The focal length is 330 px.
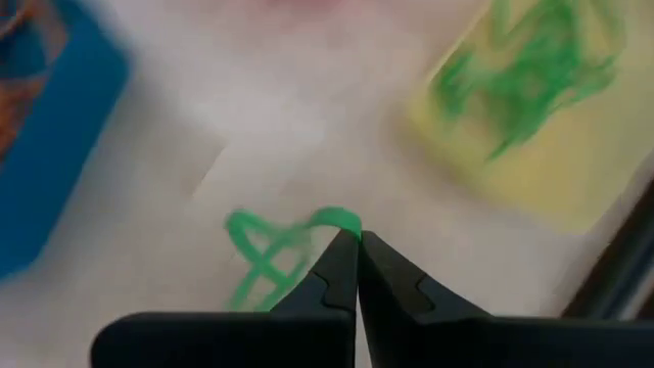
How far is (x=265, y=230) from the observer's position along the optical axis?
0.234 metres

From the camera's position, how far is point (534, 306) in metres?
0.257

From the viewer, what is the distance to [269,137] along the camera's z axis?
0.763 ft

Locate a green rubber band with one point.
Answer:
[268,259]

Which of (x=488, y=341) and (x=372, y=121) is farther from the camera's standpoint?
(x=372, y=121)

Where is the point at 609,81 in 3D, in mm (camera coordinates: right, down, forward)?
(217, -81, 254)

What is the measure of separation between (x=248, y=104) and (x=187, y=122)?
4.3 centimetres

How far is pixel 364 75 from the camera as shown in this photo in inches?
9.36

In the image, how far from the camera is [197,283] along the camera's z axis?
23.1cm

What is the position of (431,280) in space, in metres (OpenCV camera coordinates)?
(0.022, 0.020, 0.070)

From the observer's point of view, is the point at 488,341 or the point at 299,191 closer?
the point at 488,341

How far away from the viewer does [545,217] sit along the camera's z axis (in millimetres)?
254

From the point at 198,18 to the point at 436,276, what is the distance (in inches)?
9.81

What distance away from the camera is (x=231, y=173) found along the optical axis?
0.757ft

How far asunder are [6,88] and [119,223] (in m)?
0.104

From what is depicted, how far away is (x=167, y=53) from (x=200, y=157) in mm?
74

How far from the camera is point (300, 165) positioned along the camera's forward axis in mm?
235
